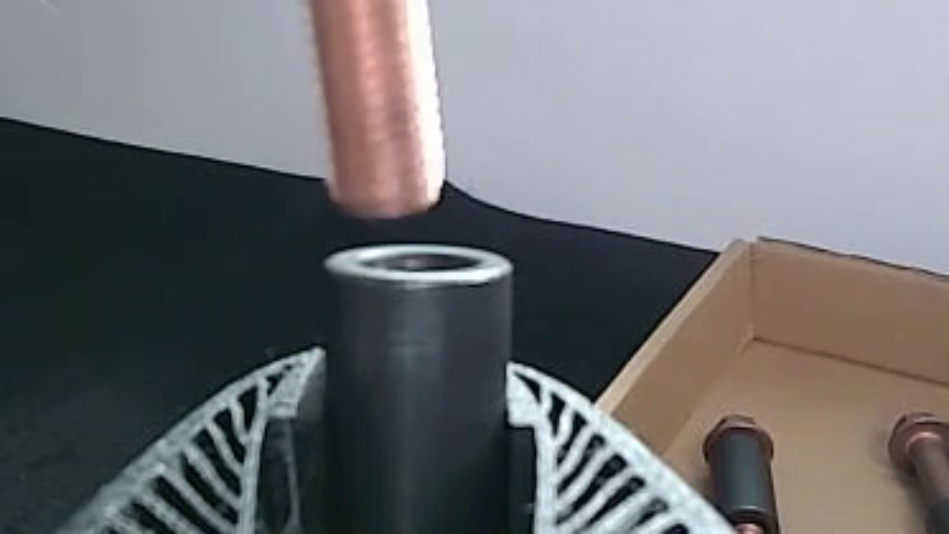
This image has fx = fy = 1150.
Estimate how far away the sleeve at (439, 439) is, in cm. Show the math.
True size ≈ 2.1 cm
Endpoints: (319, 439), (512, 439)
Apparent size = 512 − 319 = 193 px
Distance from the camera = focal length × true size ÷ apparent size = 1150 × 2.1 ÷ 193 = 12.5 cm
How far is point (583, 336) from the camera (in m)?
0.43
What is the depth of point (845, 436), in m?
0.36
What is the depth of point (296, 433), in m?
0.12
